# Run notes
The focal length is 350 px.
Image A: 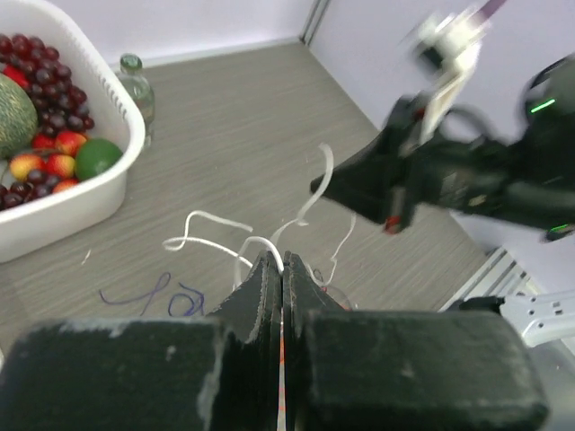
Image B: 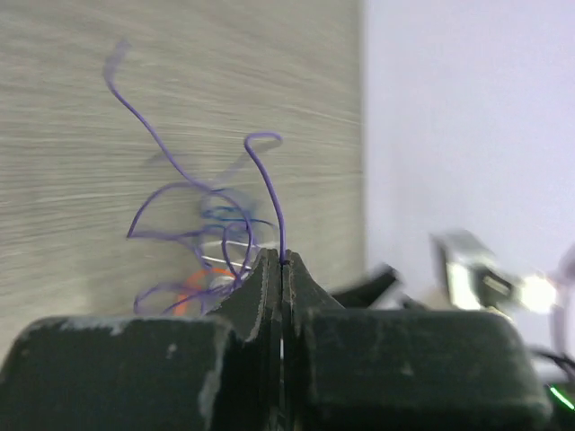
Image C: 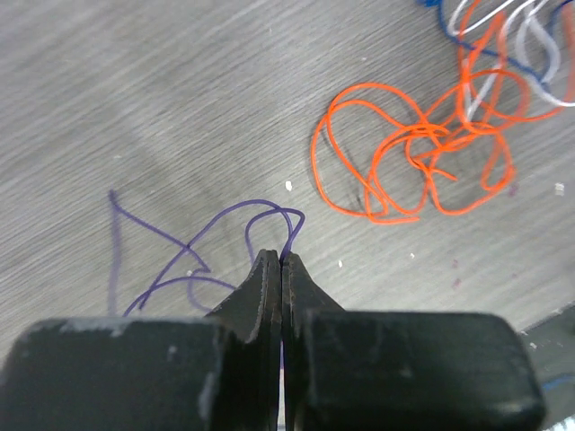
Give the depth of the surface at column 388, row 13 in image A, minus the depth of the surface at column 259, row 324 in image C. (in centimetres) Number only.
68.9
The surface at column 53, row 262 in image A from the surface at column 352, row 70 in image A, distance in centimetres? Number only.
77.2
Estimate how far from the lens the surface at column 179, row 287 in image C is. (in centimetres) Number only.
21.6
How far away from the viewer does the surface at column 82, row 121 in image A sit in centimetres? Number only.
51.7
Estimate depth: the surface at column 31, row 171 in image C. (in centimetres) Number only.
18.6
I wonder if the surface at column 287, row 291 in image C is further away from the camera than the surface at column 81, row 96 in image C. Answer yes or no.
No.
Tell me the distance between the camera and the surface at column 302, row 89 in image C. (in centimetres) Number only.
19.4
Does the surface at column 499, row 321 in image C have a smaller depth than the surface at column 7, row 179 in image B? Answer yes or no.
Yes.
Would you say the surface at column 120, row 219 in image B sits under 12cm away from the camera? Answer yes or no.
No.
